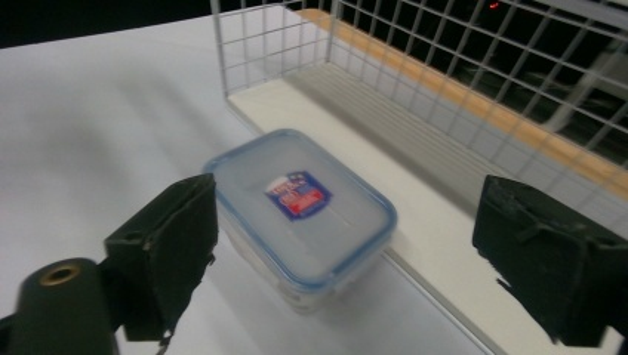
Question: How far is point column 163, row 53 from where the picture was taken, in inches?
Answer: 16.9 inches

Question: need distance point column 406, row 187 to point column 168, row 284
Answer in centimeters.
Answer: 24.4 centimeters

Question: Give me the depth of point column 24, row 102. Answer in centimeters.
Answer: 33.0 centimeters

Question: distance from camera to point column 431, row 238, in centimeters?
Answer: 24.7 centimeters

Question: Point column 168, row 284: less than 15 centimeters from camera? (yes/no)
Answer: yes

